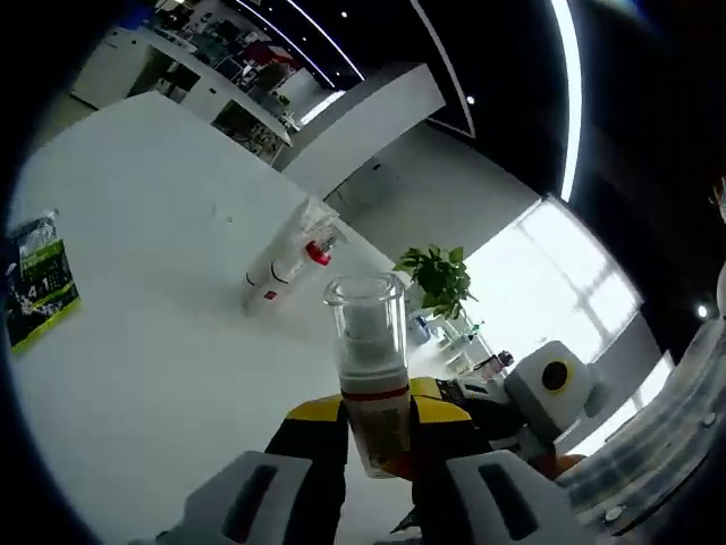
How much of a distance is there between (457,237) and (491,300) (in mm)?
813

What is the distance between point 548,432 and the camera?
11.6cm

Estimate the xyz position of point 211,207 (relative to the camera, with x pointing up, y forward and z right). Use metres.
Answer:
(0.159, 0.374, -0.320)

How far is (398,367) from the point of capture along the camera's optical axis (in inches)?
3.41

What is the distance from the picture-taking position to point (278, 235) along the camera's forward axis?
291mm

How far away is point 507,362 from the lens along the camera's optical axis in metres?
0.864

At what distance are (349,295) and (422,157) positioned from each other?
11.917 ft

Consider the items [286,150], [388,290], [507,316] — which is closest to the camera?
[388,290]

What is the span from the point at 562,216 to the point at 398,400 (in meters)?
3.029

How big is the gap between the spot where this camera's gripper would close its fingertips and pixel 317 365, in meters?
0.268

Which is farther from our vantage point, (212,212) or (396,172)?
(396,172)

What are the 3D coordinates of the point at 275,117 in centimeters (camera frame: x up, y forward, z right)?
(250.4, 265.0, -145.4)

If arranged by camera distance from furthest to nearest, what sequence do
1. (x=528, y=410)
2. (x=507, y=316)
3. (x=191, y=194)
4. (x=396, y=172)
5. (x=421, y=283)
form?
(x=396, y=172), (x=507, y=316), (x=421, y=283), (x=191, y=194), (x=528, y=410)

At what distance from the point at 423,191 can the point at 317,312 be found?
290.2 cm

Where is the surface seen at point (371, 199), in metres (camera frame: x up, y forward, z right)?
(1.276, 3.297, -0.035)

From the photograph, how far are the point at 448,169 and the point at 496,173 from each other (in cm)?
65.5

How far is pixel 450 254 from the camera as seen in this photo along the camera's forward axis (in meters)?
1.106

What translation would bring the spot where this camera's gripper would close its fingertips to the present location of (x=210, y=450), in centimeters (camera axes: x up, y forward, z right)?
(-9.9, 1.9, -14.8)

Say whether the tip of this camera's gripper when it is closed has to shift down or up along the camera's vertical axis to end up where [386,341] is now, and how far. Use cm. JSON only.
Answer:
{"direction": "up", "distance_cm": 3.2}

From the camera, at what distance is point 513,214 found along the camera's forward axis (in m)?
2.332

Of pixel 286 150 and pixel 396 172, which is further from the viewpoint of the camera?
pixel 396 172

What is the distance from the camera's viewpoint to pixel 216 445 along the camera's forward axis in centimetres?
15.2

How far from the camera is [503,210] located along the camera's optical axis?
2.396 meters

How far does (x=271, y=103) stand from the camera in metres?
2.409

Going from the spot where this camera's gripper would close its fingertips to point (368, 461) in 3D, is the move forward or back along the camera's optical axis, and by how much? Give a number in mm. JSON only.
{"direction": "back", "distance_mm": 22}

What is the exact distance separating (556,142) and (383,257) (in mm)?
2295

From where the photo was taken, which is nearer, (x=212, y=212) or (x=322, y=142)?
(x=212, y=212)
